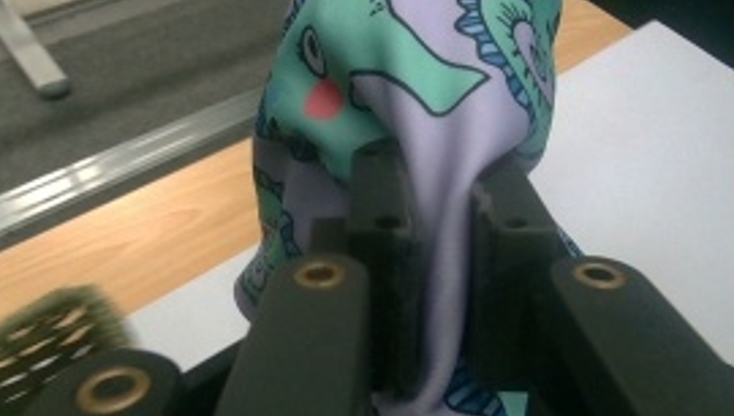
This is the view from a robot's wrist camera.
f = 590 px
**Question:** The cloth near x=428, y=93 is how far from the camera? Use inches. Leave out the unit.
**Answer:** 4.0

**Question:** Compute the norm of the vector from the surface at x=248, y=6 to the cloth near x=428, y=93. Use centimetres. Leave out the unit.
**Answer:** 175.3

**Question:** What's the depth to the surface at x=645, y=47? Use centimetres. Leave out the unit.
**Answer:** 59.0

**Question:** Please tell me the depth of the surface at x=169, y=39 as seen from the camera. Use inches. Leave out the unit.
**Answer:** 62.2

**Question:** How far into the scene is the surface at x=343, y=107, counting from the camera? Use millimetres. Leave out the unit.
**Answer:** 112

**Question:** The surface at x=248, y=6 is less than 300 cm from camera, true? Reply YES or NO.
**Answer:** YES

